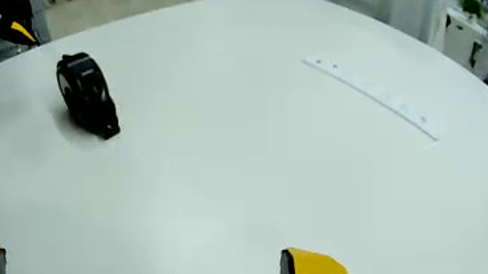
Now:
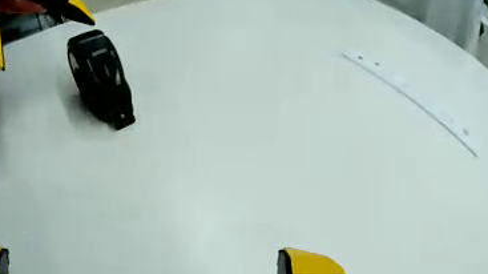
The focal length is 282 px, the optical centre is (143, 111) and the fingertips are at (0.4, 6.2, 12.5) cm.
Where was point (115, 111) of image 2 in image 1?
[102, 123]
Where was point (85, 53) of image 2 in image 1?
[75, 74]
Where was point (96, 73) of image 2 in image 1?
[85, 92]
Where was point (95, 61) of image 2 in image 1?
[84, 81]
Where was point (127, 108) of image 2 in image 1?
[113, 120]
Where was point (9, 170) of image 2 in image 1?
[9, 183]
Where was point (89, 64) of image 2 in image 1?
[79, 84]
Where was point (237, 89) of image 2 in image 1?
[210, 99]
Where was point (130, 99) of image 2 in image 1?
[115, 112]
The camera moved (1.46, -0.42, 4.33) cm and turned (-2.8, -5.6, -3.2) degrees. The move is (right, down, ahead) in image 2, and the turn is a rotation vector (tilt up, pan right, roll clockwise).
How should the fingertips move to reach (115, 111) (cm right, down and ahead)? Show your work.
Same point in image 1: (102, 123)
Lens distortion: small
Corrected for the turn = (102, 123) rotated by (2.8, 5.6, 3.2) degrees = (130, 108)
Shift in x = 130 - 115 = 15 px
Pixels from centre = 130 - 143 = -13 px
Depth = (focal length * move right - pixels from centre * move ahead) / shift = (282 * 1.46 - (-13) * 4.33) / 15 = (411.72 - (-56.29)) / 15 = 468.01 / 15 = 31.2 cm
Right of the camera = (x - centre x) * depth / focal length = (115 - 143) * 31.2 / 282 = -3.1 cm
Down from the camera = (y - centre y) * depth / focal length = (111 - 111) * 31.2 / 282 = 0.0 cm
From the fingertips = (right, down, depth) - fingertips = (-3.1, 0.0, 31.2) - (0.4, 6.2, 12.5) = (-3.5, -6.2, 18.7) cm
Would closing now pinch that exact spot? no
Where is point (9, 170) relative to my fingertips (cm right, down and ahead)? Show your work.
Same point in image 1: (9, 183)
Lens distortion: significant, but it mostly cancels in the depth
Corrected for the turn = (9, 183) rotated by (2.8, 5.6, 3.2) degrees = (39, 159)
Shift in x = 39 - 9 = 30 px
Pixels from centre = 39 - 143 = -104 px
Depth = (focal length * move right - pixels from centre * move ahead) / shift = (282 * 1.46 - (-104) * 4.33) / 30 = (411.72 - (-450.32)) / 30 = 862.04 / 30 = 28.7 cm
Right of the camera ≈ -15.0 cm
Down from the camera ≈ 6.7 cm
From the fingertips = (right, down, depth) - fingertips = (-15.0, 6.7, 28.7) - (0.4, 6.2, 12.5) = (-15.4, 0.5, 16.2) cm
Would closing now pinch that exact spot? no
